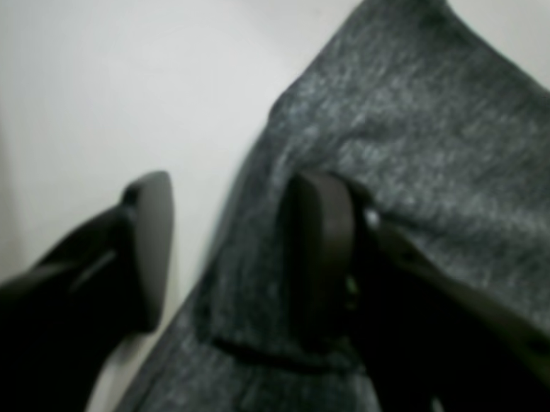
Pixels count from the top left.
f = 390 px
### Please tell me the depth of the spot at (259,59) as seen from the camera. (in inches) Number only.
4.9

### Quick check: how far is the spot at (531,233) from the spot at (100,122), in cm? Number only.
13.4

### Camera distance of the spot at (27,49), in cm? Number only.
11.4

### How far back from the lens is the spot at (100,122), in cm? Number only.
11.3

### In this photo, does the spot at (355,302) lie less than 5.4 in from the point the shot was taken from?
yes

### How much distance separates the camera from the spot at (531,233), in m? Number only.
0.122

